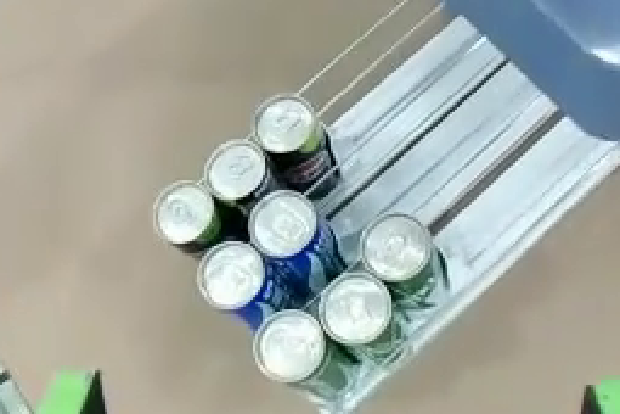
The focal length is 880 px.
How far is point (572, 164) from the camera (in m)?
0.754
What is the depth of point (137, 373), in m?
0.777
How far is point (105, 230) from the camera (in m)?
0.842
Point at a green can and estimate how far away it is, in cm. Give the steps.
Pixel: (292, 351)
Opposite edges: (281, 380), (324, 337)
Apparent size = sqrt((324 - 281)^2 + (380 - 337)^2) = 61 px
True size: about 4.3 cm
Distance from the camera = focal length * true size / apparent size = 880 * 4.3 / 61 = 62.0 cm
